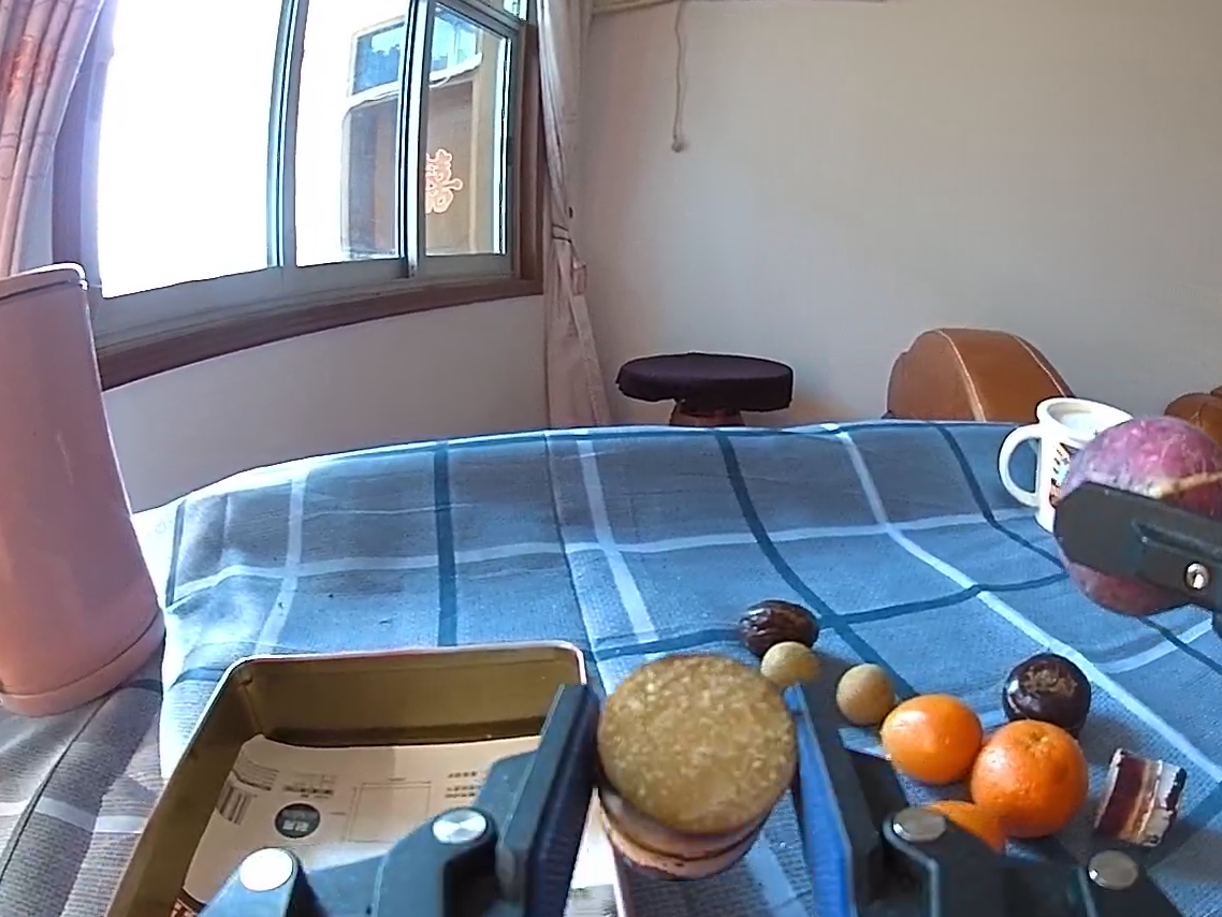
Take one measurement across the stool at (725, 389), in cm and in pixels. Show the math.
Physical size: about 56.9 cm
Edge pixels: (619, 389), (791, 389)
Size in pixels = 791 - 619 = 172 px
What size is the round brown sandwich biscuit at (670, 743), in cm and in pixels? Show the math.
Physical size: about 3.2 cm
Edge pixels: (598, 742), (795, 746)
Size in pixels = sqrt((795 - 598)^2 + (746 - 742)^2) = 197 px
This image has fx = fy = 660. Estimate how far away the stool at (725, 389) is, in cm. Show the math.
Depth = focal length * physical size / size in pixels = 660 * 56.9 / 172 = 218.3 cm
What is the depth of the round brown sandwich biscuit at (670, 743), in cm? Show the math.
Depth = focal length * physical size / size in pixels = 660 * 3.2 / 197 = 10.7 cm
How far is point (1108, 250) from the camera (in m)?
2.026
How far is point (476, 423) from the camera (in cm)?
200.3
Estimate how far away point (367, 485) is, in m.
0.409
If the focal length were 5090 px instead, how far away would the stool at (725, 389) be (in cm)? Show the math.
Depth = focal length * physical size / size in pixels = 5090 * 56.9 / 172 = 1683.8 cm
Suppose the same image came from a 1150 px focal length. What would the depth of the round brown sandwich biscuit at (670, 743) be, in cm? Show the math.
Depth = focal length * physical size / size in pixels = 1150 * 3.2 / 197 = 18.7 cm
